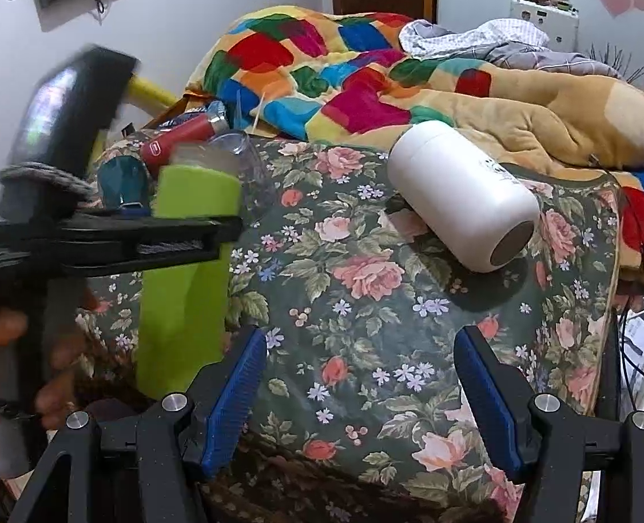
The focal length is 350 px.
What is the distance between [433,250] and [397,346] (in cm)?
10.1

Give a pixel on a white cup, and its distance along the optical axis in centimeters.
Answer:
(462, 196), 25.0 centimeters

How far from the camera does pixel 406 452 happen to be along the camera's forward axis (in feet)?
0.702

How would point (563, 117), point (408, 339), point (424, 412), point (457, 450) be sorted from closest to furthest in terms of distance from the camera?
point (457, 450) < point (424, 412) < point (408, 339) < point (563, 117)

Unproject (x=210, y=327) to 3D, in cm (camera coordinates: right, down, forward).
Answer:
(-7.7, 4.6, 23.2)

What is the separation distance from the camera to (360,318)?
0.286 meters

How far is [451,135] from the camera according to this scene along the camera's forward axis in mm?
284

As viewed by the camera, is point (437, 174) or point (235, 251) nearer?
point (437, 174)

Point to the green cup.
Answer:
(190, 267)

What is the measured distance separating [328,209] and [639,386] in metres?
0.472

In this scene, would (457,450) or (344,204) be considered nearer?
(457,450)

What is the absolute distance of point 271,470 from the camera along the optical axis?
323 mm

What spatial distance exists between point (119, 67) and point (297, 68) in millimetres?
787

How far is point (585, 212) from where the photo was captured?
345 mm

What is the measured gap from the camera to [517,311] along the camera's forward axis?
0.261m

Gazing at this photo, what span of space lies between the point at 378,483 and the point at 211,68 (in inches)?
38.41

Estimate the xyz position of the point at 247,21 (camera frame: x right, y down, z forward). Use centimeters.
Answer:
(-24.3, -71.2, 86.9)

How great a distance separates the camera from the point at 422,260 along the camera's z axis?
30.9cm

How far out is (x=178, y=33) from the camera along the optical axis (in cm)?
137.7
